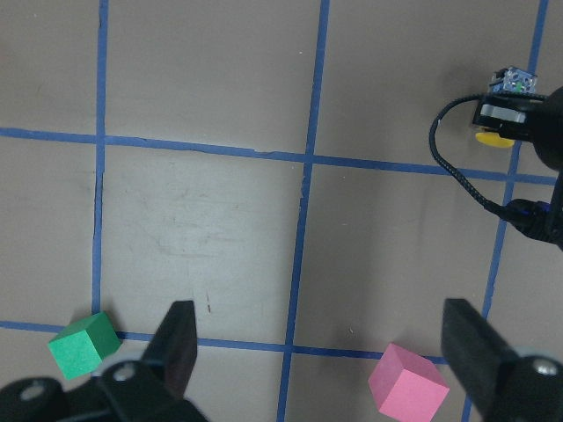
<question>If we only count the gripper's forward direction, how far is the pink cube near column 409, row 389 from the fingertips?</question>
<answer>0.266 m.</answer>
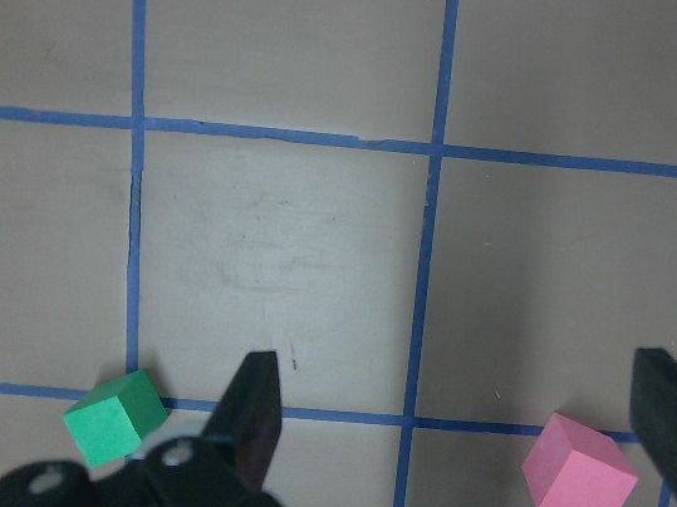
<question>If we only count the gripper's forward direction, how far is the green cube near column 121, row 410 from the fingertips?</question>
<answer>0.256 m.</answer>
